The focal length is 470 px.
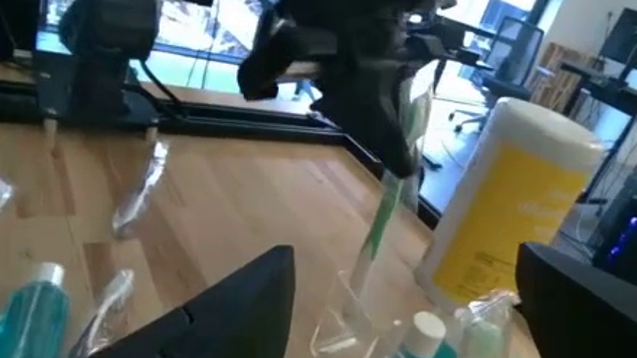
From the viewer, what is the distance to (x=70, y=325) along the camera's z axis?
0.336 meters

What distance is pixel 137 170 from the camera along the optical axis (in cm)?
53.3

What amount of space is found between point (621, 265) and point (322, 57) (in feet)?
9.421

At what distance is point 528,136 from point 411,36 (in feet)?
0.478

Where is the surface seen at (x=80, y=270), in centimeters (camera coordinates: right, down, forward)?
(-18.3, 7.1, 38.2)

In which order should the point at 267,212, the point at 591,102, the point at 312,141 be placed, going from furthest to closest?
the point at 591,102 → the point at 312,141 → the point at 267,212

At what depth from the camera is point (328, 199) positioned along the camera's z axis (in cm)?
60.4

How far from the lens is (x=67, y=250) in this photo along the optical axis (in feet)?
1.302

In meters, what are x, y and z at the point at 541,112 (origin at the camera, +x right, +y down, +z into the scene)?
(0.214, -0.064, 0.426)

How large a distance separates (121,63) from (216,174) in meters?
0.172

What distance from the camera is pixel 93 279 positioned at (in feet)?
1.243

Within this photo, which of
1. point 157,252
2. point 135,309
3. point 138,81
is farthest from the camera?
point 138,81

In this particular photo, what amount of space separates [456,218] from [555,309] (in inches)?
14.78

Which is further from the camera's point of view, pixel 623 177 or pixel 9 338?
pixel 623 177

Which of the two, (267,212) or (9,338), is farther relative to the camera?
(267,212)

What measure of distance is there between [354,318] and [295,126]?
1.288 ft

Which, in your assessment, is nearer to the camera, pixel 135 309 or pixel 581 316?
pixel 581 316

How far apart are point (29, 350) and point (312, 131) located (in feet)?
1.691

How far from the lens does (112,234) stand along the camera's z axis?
430 mm

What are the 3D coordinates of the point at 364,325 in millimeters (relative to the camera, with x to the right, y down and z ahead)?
(42, 130, 413)

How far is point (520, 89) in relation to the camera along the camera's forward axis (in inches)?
157.90

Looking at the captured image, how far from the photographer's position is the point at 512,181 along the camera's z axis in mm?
400

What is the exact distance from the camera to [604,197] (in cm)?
322.7
